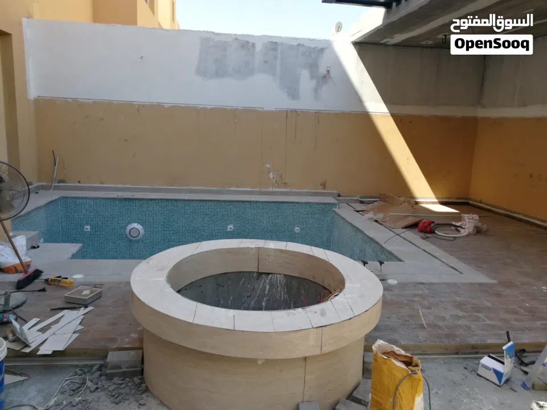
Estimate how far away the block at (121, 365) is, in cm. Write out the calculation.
Endpoints: (105, 362), (142, 362)
Actual size ≈ 22.3 cm
Size in the image = 142 − 105 = 37 px
Focal length ≈ 430 px
Depth = focal length × actual size / size in the image = 430 × 22.3 / 37 = 259.2 cm
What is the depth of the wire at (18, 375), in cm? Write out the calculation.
Endpoints: (7, 380), (29, 375)
Actual size ≈ 12.7 cm
Size in the image = √((29 − 7)² + (380 − 375)²) = 23 px
Depth = focal length × actual size / size in the image = 430 × 12.7 / 23 = 237.4 cm
